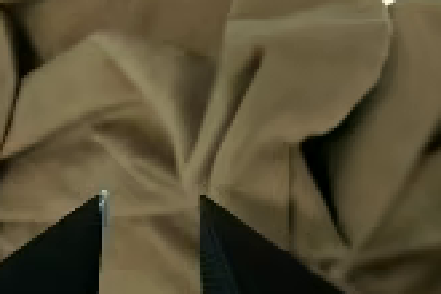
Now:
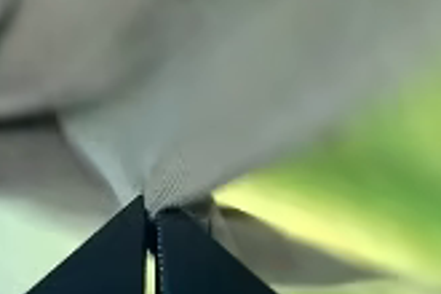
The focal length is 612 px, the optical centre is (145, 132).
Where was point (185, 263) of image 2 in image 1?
on the gripper
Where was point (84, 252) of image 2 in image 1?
on the gripper
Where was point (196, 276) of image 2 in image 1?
on the gripper
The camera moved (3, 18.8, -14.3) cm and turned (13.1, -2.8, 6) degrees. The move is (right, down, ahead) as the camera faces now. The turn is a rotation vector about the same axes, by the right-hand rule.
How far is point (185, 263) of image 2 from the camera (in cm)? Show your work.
Same point in image 1: it moves with the camera, so can't triangulate
Depth by eye ~ 14.5 cm
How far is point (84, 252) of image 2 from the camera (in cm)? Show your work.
Same point in image 1: it moves with the camera, so can't triangulate
Depth by eye ~ 15.0 cm
